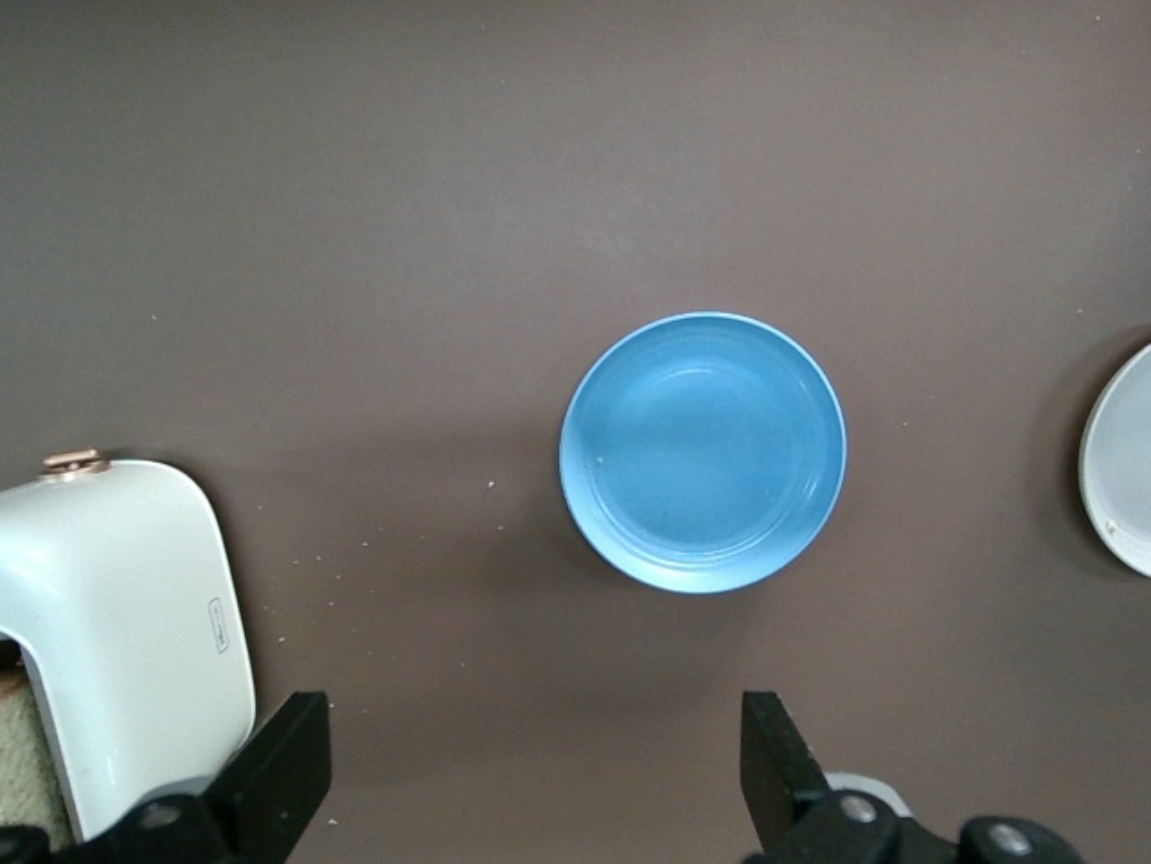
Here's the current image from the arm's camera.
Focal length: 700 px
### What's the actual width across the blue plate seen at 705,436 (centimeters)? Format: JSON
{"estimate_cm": 19.6}

